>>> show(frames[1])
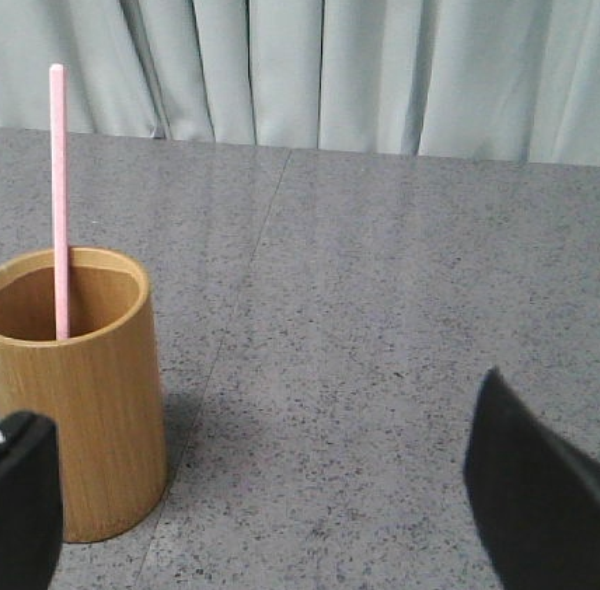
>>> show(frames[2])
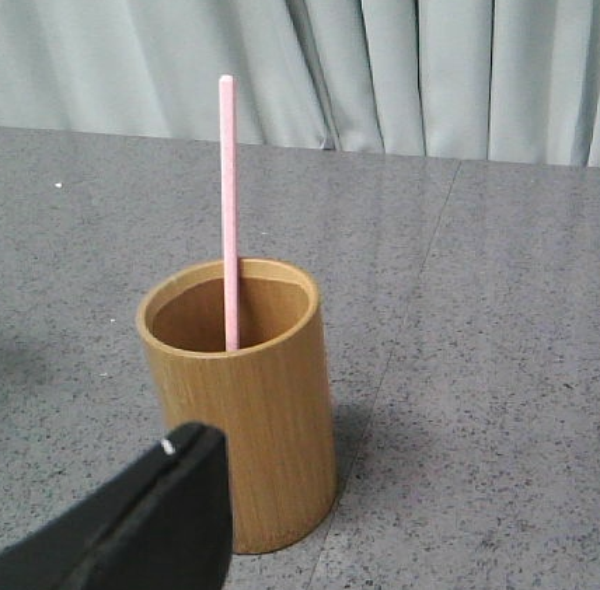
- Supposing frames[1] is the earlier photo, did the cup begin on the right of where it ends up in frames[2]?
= no
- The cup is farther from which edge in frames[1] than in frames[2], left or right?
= right
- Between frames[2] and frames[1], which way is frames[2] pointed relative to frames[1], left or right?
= left
